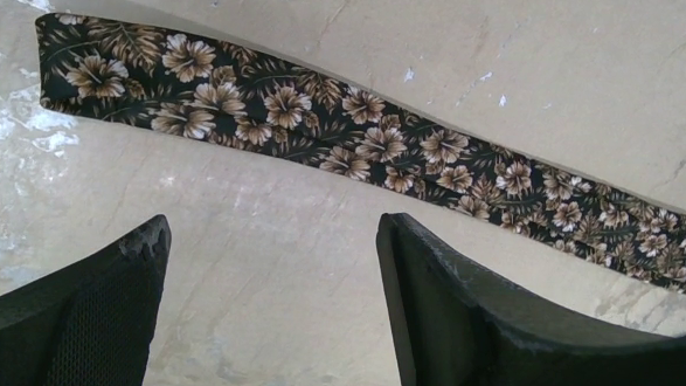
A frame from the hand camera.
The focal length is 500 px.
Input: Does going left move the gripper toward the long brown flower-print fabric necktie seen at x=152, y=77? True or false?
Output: True
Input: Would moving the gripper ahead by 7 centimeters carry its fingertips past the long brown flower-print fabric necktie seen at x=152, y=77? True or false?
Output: False
